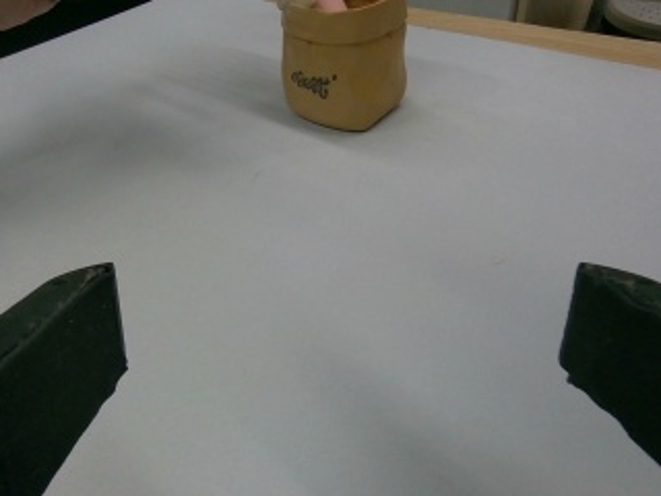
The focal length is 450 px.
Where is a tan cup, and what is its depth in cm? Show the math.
Location: (345, 77)
Opposite edges: (281, 65), (403, 65)
Span in pixels = 403 - 281 = 122 px
True span ≈ 7.9 cm
Depth = focal length * true span / span in pixels = 450 * 7.9 / 122 = 29.1 cm
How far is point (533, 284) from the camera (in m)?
0.190
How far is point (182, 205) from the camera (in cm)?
26.6
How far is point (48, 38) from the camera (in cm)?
57.0
